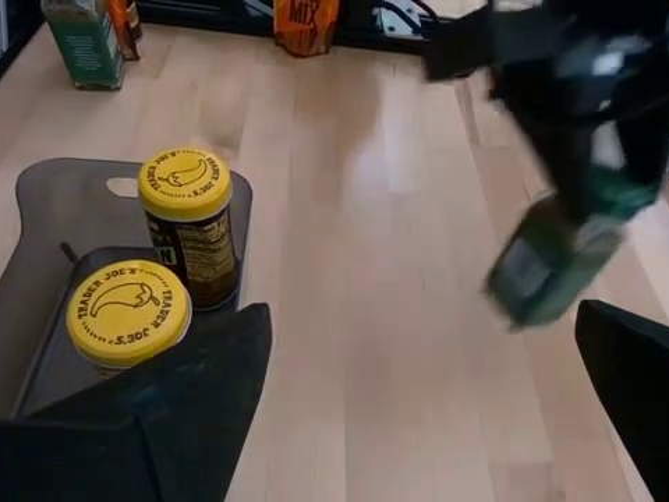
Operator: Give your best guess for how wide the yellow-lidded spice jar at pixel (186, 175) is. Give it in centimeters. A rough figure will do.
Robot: Approximately 4 centimeters
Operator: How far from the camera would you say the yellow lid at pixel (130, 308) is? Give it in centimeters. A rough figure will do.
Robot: Approximately 19 centimeters
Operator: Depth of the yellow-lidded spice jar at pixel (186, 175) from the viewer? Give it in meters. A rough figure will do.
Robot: Approximately 0.25 meters
